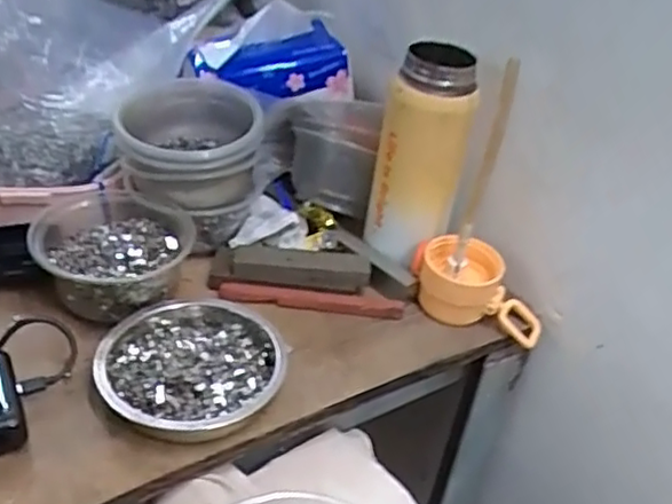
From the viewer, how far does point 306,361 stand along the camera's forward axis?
0.555 metres

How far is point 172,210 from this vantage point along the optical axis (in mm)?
605

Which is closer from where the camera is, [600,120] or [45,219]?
[600,120]

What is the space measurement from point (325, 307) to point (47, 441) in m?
0.229

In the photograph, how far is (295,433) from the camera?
511 mm

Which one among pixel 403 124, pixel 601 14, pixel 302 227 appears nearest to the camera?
pixel 601 14

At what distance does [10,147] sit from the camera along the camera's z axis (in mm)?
641

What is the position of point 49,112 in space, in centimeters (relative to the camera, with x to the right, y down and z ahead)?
(-26.2, -12.8, 67.3)

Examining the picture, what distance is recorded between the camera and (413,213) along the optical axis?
0.612 m

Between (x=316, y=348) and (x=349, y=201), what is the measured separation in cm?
16.0

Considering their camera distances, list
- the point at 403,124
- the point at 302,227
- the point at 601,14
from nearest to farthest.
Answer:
the point at 601,14 → the point at 403,124 → the point at 302,227

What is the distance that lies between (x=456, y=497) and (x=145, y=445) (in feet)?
1.208

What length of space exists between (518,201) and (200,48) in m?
0.360

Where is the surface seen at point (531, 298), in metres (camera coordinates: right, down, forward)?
(0.169, 0.040, 0.616)

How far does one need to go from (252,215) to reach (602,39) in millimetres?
324

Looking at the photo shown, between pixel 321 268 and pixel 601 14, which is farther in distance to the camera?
pixel 321 268

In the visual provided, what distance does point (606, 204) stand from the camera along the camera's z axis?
20.54 inches

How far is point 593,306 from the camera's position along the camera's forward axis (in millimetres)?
564

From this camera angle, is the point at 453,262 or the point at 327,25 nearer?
the point at 453,262

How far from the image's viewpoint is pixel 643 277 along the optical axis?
522 mm

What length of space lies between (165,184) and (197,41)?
0.718ft

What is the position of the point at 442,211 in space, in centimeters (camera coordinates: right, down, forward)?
(9.0, -3.5, 60.9)

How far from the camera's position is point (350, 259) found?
0.604m
